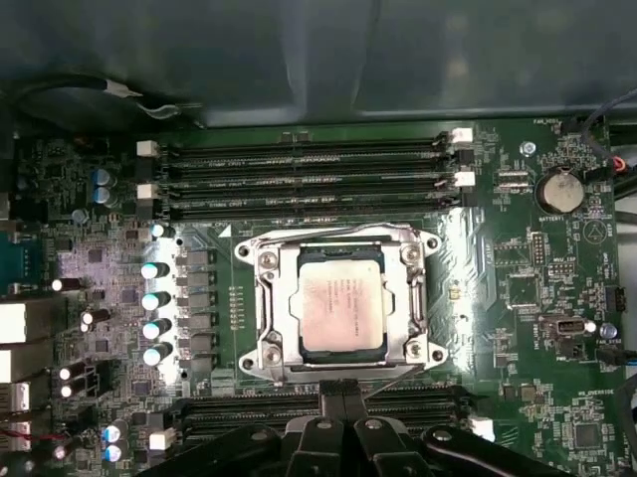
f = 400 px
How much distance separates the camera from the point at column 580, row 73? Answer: Maybe 15.1 cm.
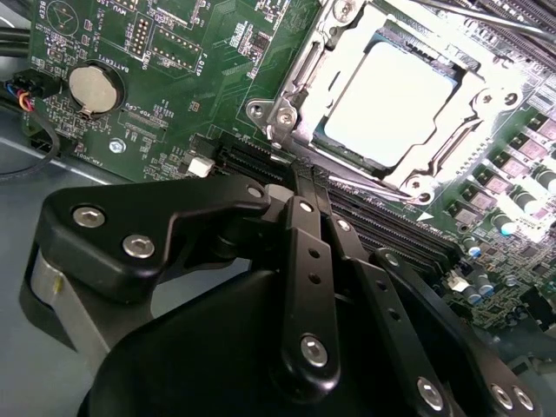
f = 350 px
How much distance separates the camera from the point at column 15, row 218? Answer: Maybe 13.7 cm.
